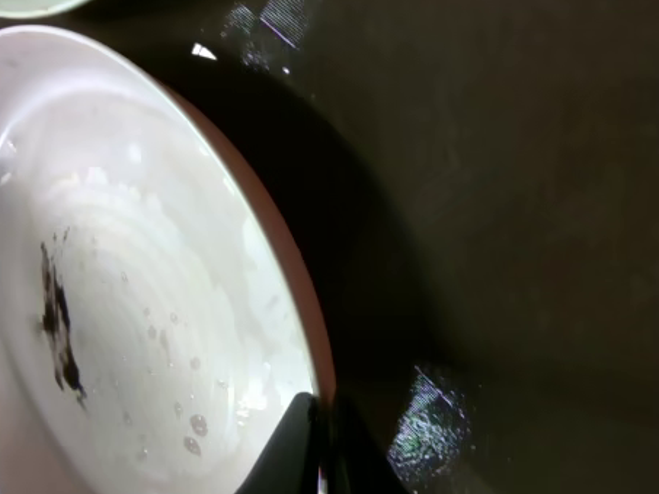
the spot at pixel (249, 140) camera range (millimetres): 116
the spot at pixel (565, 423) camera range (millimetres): 95
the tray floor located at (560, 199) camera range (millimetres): 87
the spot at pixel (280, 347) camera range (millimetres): 116
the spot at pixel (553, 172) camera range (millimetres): 86
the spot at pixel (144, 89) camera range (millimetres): 120
